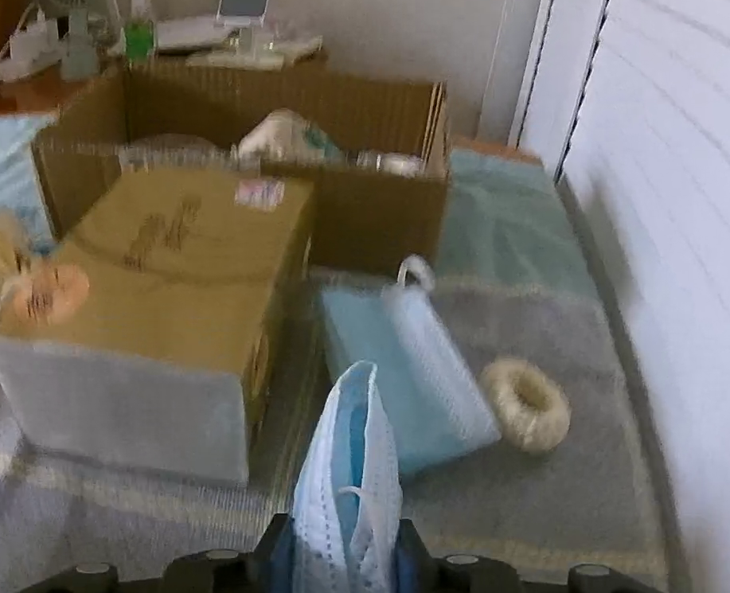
Input: Does the camera see the point at (362, 525) at a greater distance than the point at (237, 561)? True or false?
Output: true
Input: Where along the depth axis is the point at (728, 198), counting from the camera? No need to be exact.
Output: ~23 cm
Input: What's the distance from my viewpoint to the point at (606, 509)? No need to be exact.
Output: ~21 cm
Input: What is the true 3D distance from the point at (83, 177) to the point at (362, 525)? No need to be exact.
Output: ~25 cm
Input: Camera-to-point at (83, 177) range? No need to be exact.
Output: ~29 cm
Input: The point at (53, 398) — depth? No need to be exact.
Output: ~18 cm
Input: In this picture, how far from the camera is the point at (614, 395)? No need to be exact.
Output: ~26 cm
Input: Estimate the distance that separates the point at (606, 509) and the point at (614, 395). No need to be exact.
Output: ~7 cm
